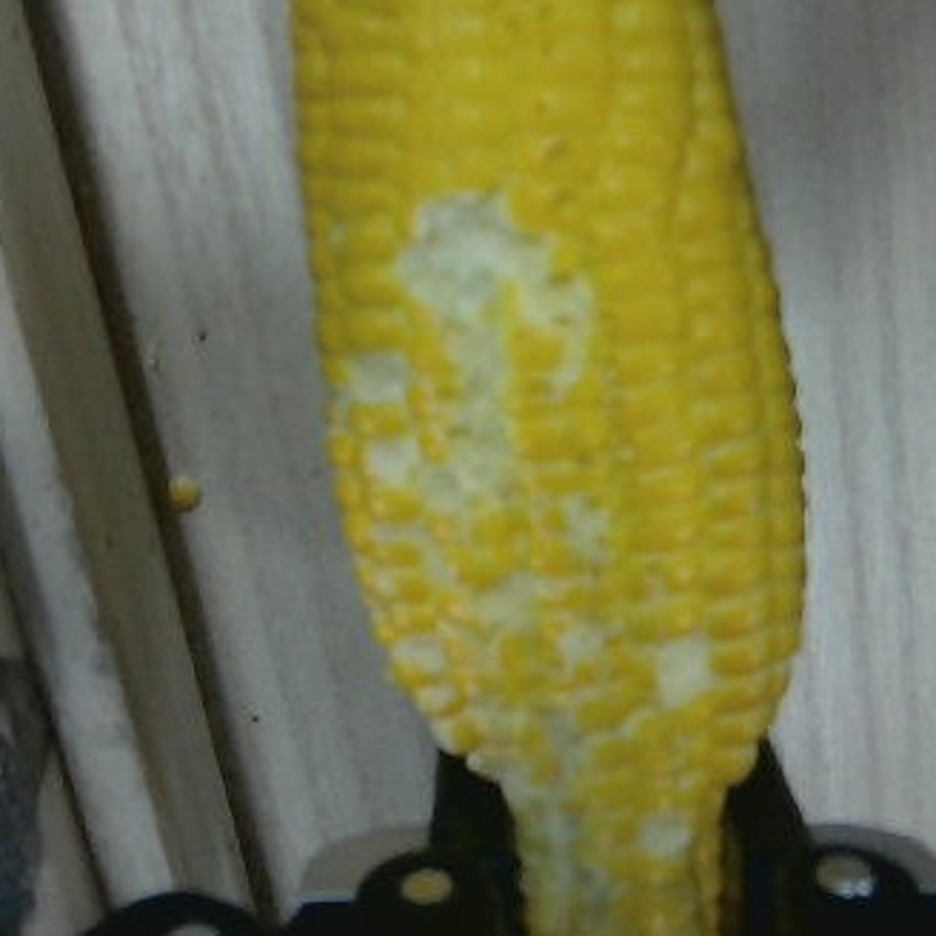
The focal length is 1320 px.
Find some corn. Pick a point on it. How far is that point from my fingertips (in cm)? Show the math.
Where the fingertips would meet: pixel (595, 770), depth ≈ 16.0 cm
Corn: pixel (557, 363), depth ≈ 11.5 cm
Ahead = object depth − fingertip depth = 11.5 − 16.0 = -4.5 cm
Right of the fingertips ≈ -0.7 cm
Down from the fingertips ≈ -5.2 cm
Total distance = √(ahead² + right² + down²) = √((-4.5)² + (-0.7)² + (-5.2)²) = 6.9 cm
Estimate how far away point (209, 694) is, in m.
0.199
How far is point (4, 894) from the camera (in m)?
0.139
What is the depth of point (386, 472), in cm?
12.0
